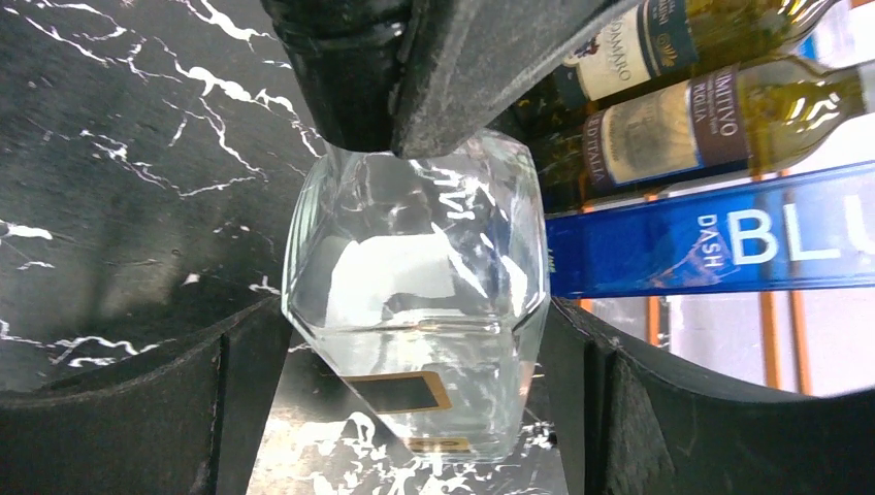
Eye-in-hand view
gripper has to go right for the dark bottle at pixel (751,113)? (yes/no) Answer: Yes.
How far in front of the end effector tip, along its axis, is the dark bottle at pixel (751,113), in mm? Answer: 144 millimeters.
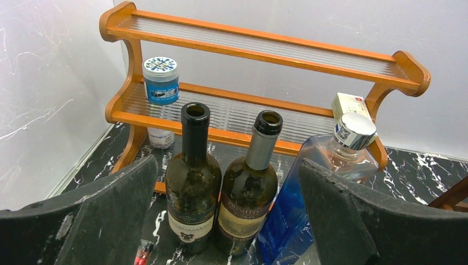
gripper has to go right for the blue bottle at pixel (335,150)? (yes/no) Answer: Yes.
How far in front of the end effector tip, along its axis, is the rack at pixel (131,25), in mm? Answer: 292 millimeters.
